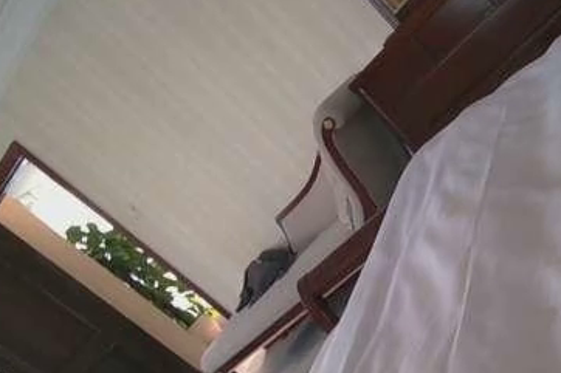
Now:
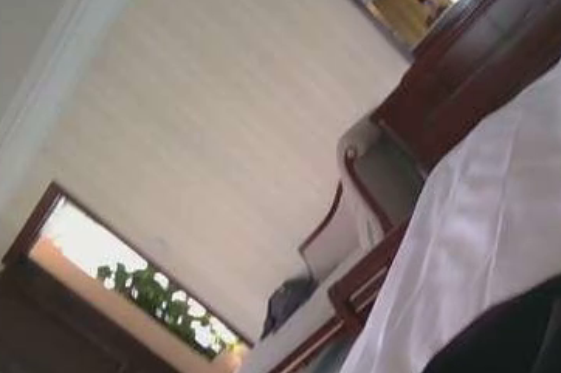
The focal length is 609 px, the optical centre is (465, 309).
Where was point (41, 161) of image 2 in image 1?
[0, 118]
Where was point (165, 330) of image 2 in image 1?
[140, 295]
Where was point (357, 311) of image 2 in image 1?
[330, 307]
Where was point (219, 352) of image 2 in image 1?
[197, 316]
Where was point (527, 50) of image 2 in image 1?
[518, 18]
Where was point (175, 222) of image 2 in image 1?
[147, 187]
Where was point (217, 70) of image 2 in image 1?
[188, 27]
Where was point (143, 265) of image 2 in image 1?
[114, 230]
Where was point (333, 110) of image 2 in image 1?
[312, 74]
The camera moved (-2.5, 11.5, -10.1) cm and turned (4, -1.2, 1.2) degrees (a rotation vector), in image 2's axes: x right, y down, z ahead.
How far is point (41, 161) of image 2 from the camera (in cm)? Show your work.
In image 1: (0, 118)
Lens distortion: too large to triangulate
Depth ≈ 395.9 cm
